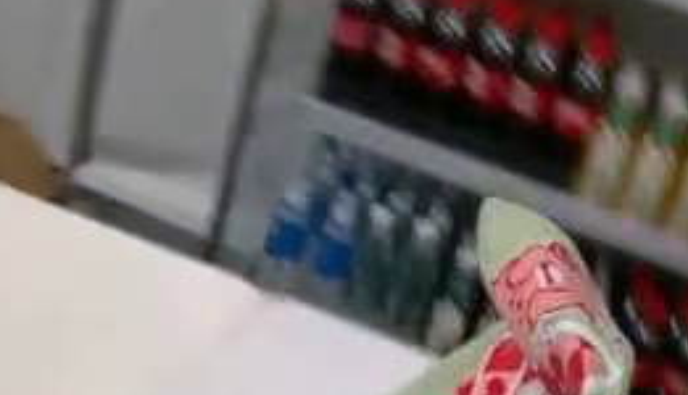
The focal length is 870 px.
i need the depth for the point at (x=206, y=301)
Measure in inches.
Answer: About 24.9 in
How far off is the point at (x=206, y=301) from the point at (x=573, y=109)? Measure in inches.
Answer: About 30.9 in
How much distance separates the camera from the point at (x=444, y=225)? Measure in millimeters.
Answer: About 1414 mm
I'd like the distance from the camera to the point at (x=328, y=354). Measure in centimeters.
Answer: About 60.8 cm
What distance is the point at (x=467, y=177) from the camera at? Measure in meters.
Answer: About 1.289 m
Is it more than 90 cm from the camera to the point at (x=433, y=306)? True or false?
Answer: True
